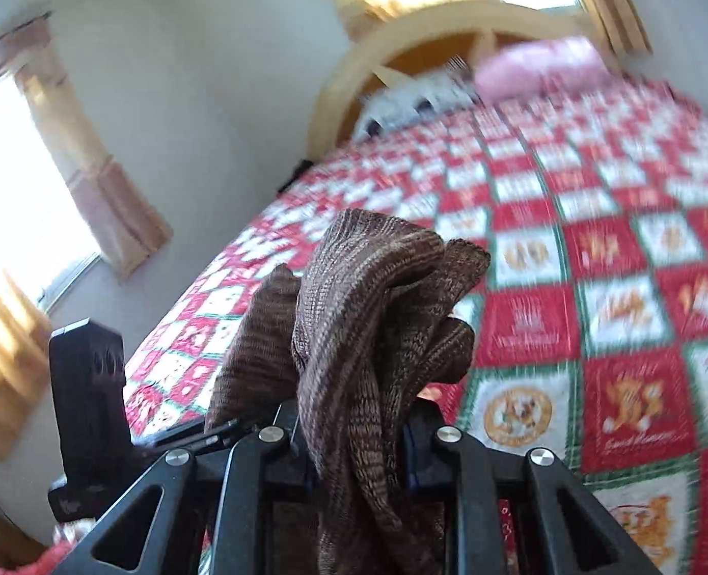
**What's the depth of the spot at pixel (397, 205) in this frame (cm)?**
About 58.9cm

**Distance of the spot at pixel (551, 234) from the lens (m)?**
About 0.317m

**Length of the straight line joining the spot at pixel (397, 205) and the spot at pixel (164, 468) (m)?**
About 0.584m

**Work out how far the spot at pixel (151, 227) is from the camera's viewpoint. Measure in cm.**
About 139.8cm

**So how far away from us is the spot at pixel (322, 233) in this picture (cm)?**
About 66.5cm

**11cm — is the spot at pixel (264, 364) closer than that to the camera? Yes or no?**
No

